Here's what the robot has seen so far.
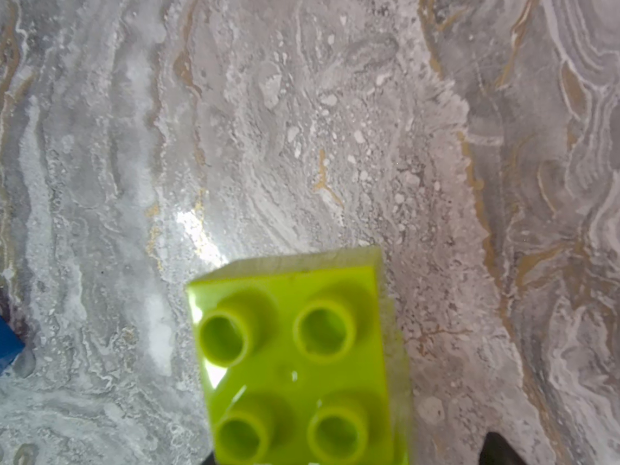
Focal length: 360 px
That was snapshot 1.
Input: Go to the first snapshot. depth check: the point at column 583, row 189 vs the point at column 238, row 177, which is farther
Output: The point at column 238, row 177, by depth.
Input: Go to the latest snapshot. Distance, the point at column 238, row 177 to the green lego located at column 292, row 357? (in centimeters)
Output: Estimated: 9.5 cm.
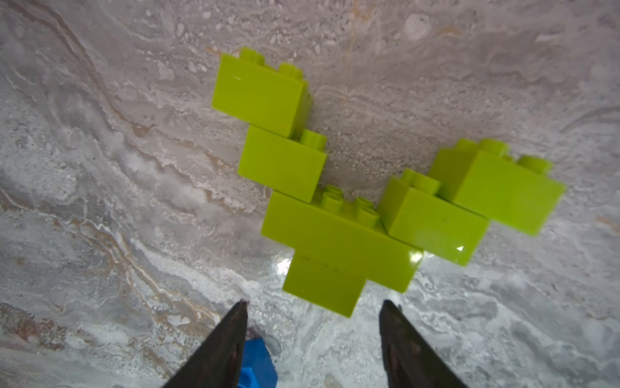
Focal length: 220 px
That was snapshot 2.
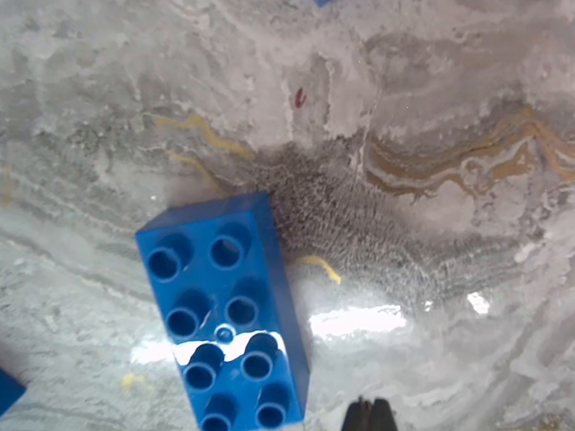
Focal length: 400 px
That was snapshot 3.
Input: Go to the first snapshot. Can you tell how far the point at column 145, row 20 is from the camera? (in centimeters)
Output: 14.4 cm, roughly.
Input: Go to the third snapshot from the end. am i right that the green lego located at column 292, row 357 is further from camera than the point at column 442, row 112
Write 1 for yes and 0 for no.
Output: 0
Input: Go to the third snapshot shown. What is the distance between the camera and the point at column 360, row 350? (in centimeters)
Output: 13.6 cm.
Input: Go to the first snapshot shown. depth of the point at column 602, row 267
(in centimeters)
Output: It's about 11.1 cm away.
